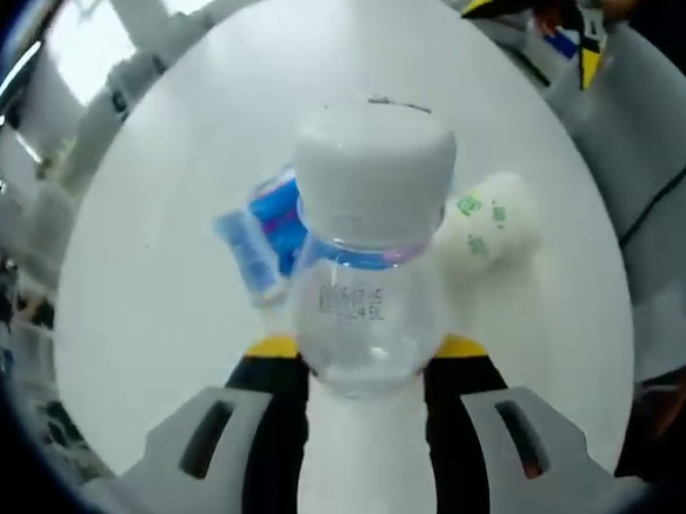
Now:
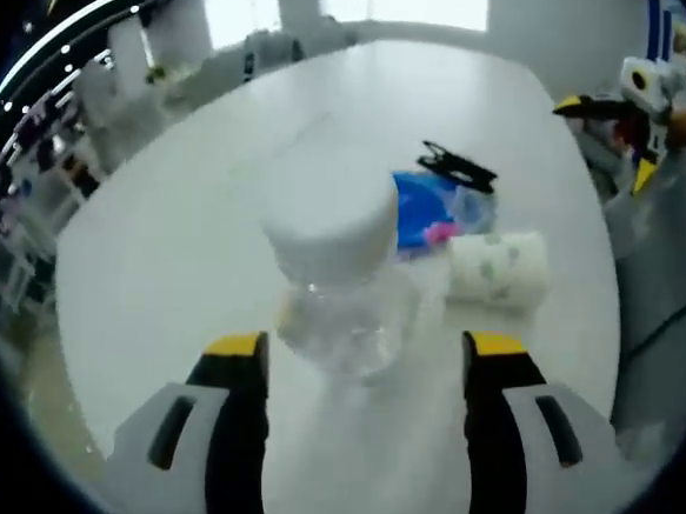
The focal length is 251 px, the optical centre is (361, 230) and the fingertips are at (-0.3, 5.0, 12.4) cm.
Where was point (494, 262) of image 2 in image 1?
[483, 234]
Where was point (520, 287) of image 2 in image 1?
[517, 246]
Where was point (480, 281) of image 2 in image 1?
[473, 259]
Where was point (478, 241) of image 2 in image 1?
[455, 215]
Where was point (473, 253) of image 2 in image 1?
[455, 234]
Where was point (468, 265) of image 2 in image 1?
[455, 250]
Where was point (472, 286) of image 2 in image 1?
[466, 268]
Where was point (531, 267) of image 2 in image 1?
[520, 221]
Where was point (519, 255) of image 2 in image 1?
[505, 214]
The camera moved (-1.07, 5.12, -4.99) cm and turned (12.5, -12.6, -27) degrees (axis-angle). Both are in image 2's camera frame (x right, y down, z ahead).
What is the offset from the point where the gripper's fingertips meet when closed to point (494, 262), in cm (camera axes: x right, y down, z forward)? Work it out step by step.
Same point in image 1: (483, 234)
Lens distortion: large, but it mostly cancels out here
Corrected for the turn = (483, 234) rotated by (-12.5, 12.6, 27) degrees = (535, 375)
Disparity in y = 375 - 262 = 113 px
Pixels from centre = 375 - 230 = 145 px
Depth = (focal length * move down - pixels from centre * move ahead) / disparity = (251 * 5.12 - 145 * (-4.99)) / 113 = (1285.12 - (-723.55)) / 113 = 2008.67 / 113 = 17.8 cm
Right of the camera ~ 10.6 cm
Down from the camera ~ 2.5 cm
Offset = (right, down, depth) - fingertips = (10.6, 2.5, 17.8) - (-0.3, 5.0, 12.4) = (10.9, -2.5, 5.4) cm
Between the fingers? no
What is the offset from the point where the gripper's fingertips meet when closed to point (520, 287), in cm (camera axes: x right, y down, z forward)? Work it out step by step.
Same point in image 1: (517, 246)
Lens distortion: large, but it mostly cancels out here
Corrected for the turn = (517, 246) rotated by (-12.5, 12.6, 27) degrees = (575, 415)
Disparity in y = 415 - 287 = 128 px
Pixels from centre = 415 - 230 = 185 px
Depth = (focal length * move down - pixels from centre * move ahead) / disparity = (251 * 5.12 - 185 * (-4.99)) / 128 = (1285.12 - (-923.15)) / 128 = 2208.27 / 128 = 17.3 cm
Right of the camera ~ 13.2 cm
Down from the camera ~ 4.7 cm
Offset = (right, down, depth) - fingertips = (13.2, 4.7, 17.3) - (-0.3, 5.0, 12.4) = (13.5, -0.3, 4.9) cm
Between the fingers? no
